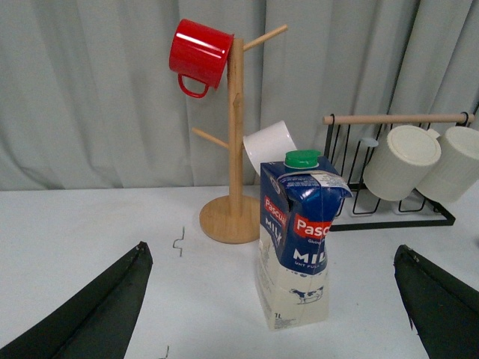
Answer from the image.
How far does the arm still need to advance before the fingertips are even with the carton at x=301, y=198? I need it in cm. About 12.3 centimeters along the axis.
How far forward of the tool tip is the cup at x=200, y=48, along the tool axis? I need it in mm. 312 millimeters in the pointing direction.
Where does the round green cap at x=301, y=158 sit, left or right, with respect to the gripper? Pretty sure it's right.
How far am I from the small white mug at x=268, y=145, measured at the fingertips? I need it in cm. The small white mug at x=268, y=145 is 33.1 centimeters away.
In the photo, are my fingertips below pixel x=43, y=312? No.
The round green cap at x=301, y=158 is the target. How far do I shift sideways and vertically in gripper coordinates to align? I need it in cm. Move the gripper 4.8 centimeters to the right and 4.6 centimeters down.
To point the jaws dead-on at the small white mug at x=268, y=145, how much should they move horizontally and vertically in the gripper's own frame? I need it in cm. In the end effector's frame, pointing the fingers straight at the small white mug at x=268, y=145 calls for a shift of 3.2 centimeters to the right and 9.4 centimeters down.
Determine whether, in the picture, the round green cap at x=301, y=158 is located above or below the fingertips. The round green cap at x=301, y=158 appears above the fingertips in the picture.
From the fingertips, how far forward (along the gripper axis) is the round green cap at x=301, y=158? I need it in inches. Estimated 6.6 inches.
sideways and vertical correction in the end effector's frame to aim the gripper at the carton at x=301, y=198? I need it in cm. To center the carton at x=301, y=198 on the tool axis, the gripper moves 4.1 centimeters to the right and 5.9 centimeters down.
